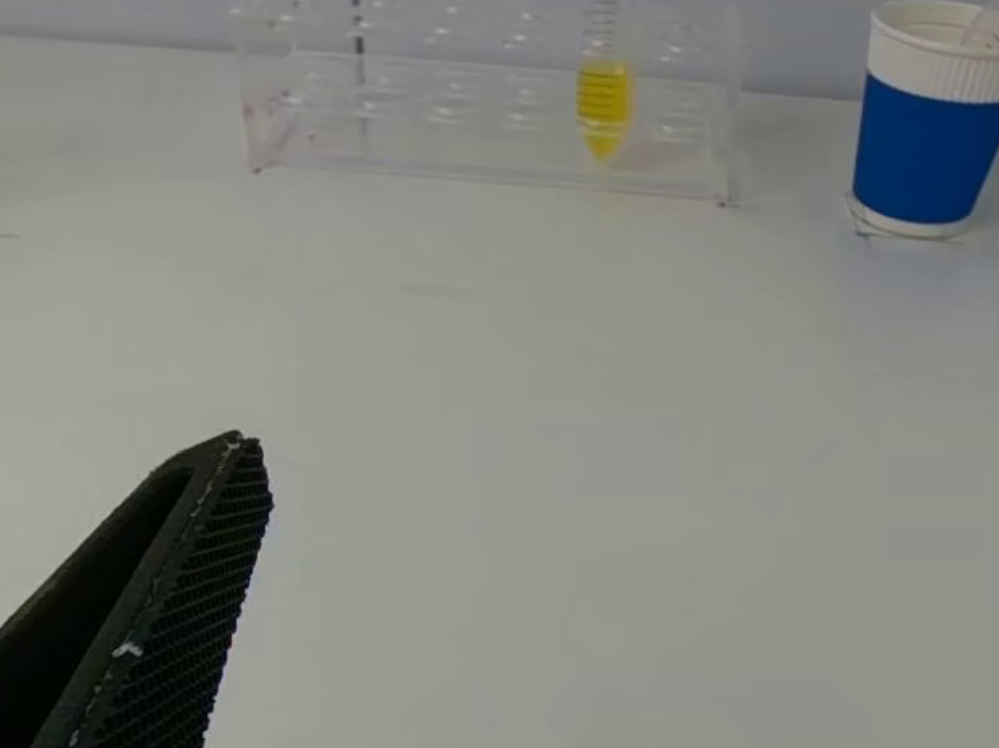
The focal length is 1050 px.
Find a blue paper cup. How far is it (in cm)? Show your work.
Location: (941, 94)
Endpoints: (933, 237), (961, 4)
Apparent size = sqrt((961 - 933)**2 + (237 - 4)**2) = 235 px
Actual size ~ 11.0 cm
Distance from the camera = focal length * actual size / apparent size = 1050 * 11.0 / 235 = 49.1 cm
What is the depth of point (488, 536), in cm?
31.6
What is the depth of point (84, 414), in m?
0.350
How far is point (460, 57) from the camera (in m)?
0.648
